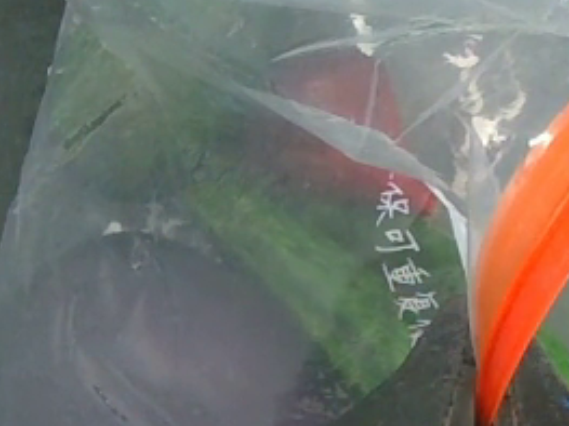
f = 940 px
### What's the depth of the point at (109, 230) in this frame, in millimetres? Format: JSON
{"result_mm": 328}

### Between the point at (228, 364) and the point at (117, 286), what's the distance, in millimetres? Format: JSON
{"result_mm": 44}

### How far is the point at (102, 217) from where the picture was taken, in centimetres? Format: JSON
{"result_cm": 32.9}

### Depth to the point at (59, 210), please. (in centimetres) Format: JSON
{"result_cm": 33.2}

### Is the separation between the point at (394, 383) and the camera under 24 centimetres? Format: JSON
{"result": true}

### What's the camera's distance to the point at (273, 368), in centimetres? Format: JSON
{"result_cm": 31.6}

